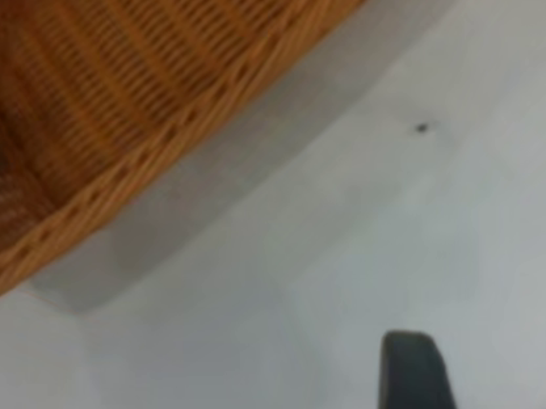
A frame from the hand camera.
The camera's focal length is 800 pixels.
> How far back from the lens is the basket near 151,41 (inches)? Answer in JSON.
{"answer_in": 16.0}
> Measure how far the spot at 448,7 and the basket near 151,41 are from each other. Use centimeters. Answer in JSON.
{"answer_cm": 14.9}
